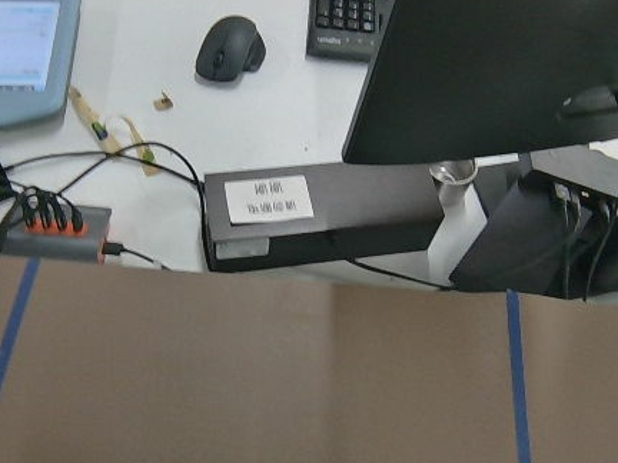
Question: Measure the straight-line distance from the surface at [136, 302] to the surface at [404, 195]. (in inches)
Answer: approx. 11.0in

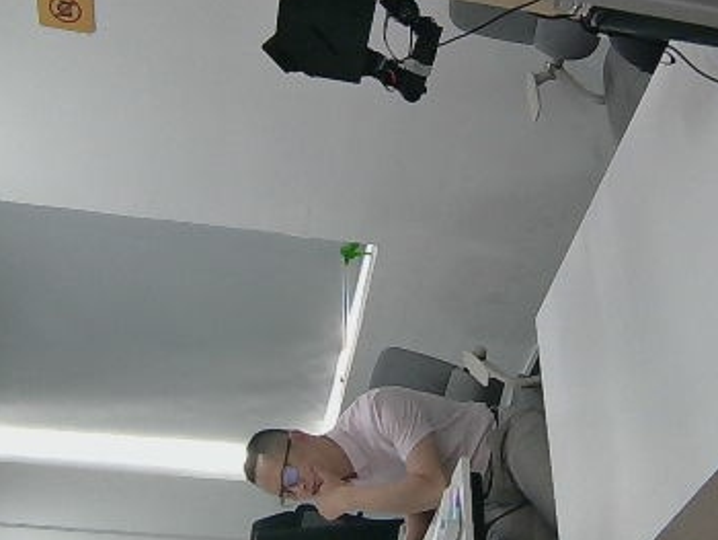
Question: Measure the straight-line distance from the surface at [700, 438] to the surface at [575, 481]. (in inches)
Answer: approx. 16.7in

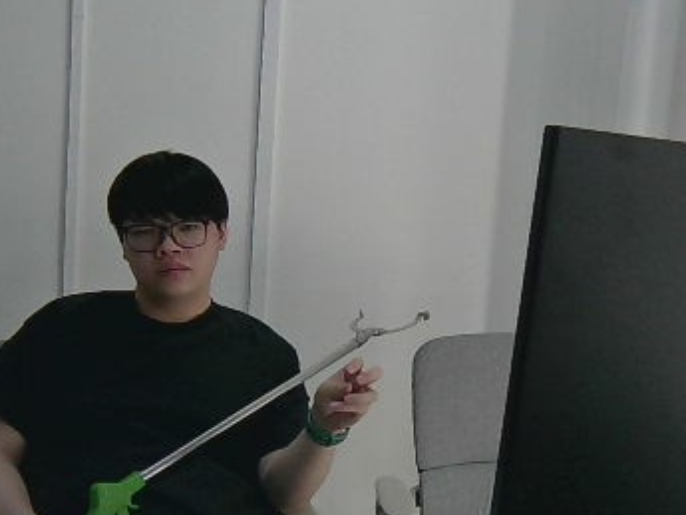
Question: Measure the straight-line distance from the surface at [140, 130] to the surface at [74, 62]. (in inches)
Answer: approx. 7.8in

